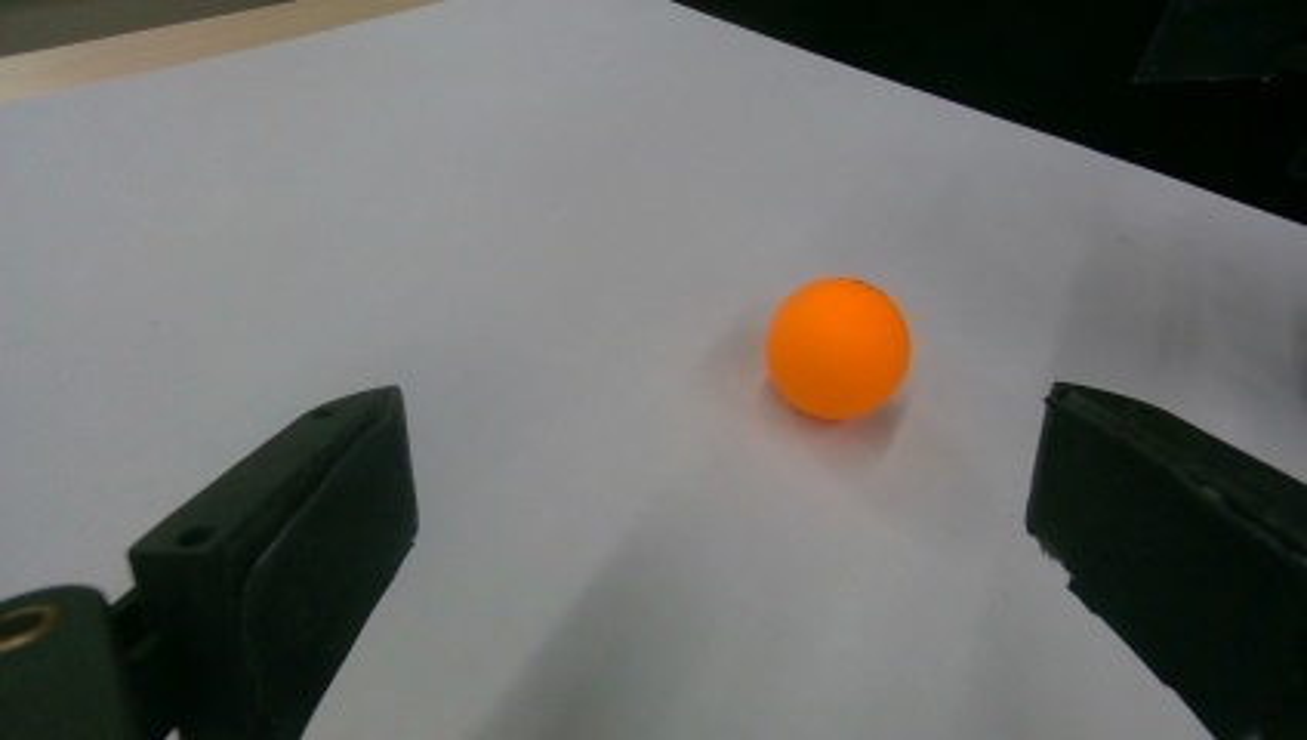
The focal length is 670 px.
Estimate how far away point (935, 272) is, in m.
0.26
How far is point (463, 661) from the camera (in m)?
0.14
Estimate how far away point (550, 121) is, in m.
0.31
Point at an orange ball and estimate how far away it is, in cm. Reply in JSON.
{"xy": [836, 334], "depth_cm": 17.6}
